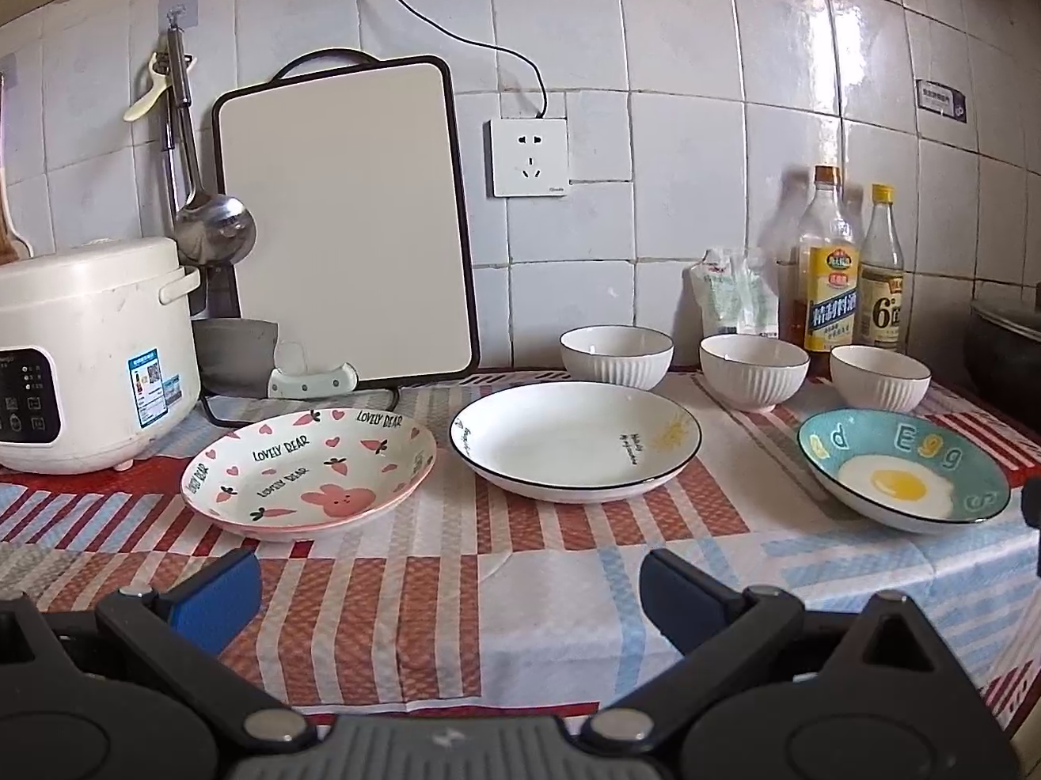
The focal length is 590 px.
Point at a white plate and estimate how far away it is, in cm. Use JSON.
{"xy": [549, 440], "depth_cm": 50.7}
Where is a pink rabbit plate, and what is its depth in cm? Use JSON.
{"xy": [294, 475], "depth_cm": 47.7}
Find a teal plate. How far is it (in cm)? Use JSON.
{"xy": [906, 472], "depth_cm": 38.4}
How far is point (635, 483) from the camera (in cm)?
37.8
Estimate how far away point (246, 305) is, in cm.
65.4
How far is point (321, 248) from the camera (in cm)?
63.2
